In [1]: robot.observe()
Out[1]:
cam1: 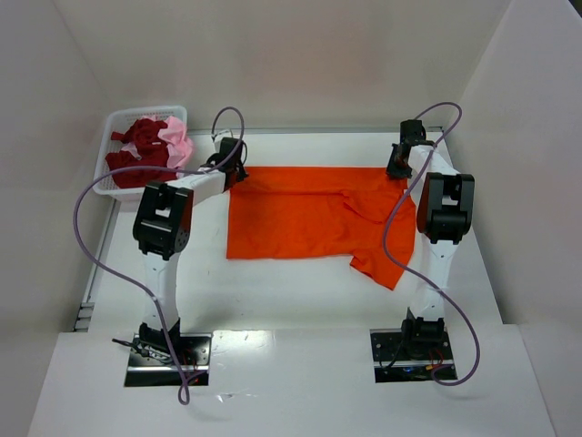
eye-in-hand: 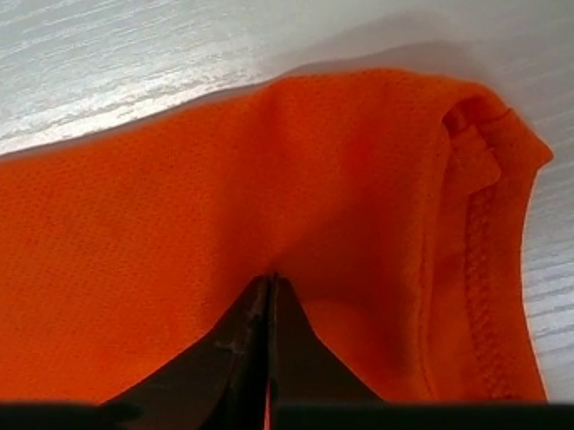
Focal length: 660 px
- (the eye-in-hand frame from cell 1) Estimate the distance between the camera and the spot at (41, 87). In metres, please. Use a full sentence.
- The estimated depth of the spot at (41, 87) from the camera is 0.148 meters.
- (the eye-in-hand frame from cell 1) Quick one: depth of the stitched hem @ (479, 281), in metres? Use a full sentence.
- In camera coordinates, the stitched hem @ (479, 281) has a depth of 0.145 meters.
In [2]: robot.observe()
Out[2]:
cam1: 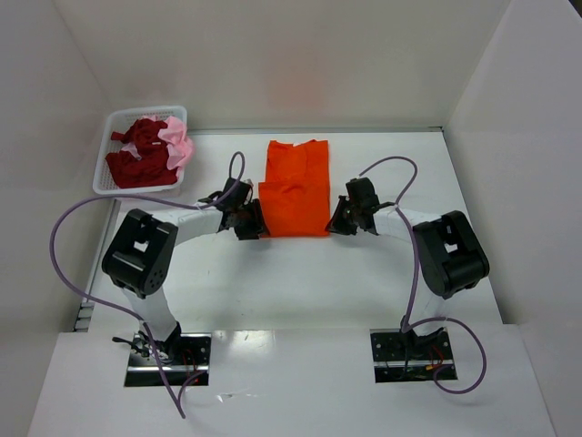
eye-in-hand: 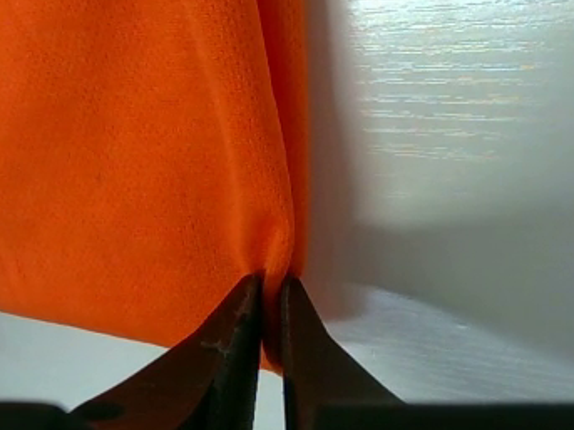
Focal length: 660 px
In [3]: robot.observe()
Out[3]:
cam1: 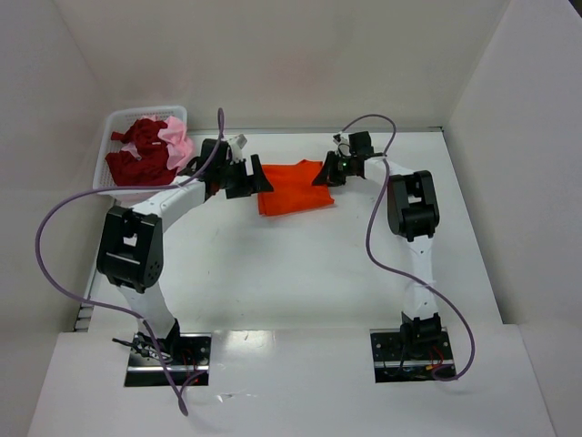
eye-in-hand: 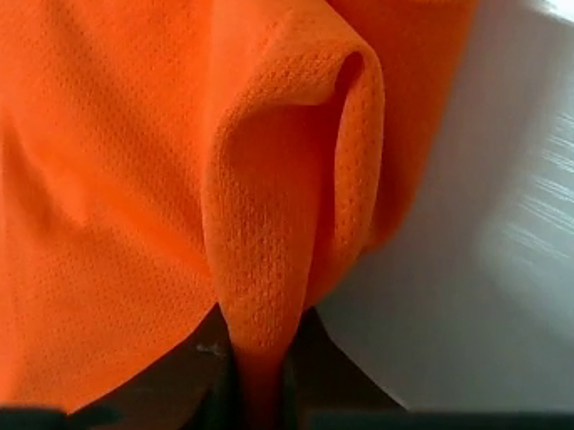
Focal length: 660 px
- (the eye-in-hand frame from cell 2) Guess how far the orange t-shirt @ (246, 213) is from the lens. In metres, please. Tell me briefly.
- The depth of the orange t-shirt @ (246, 213) is 0.148 meters.
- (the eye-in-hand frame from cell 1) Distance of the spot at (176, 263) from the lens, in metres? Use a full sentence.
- Looking through the camera, the spot at (176, 263) is about 0.153 meters away.
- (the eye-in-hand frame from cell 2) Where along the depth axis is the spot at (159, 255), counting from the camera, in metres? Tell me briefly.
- The spot at (159, 255) is at a depth of 0.169 meters.
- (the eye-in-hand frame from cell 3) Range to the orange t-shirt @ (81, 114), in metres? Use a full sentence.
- The orange t-shirt @ (81, 114) appears at a camera distance of 0.146 meters.
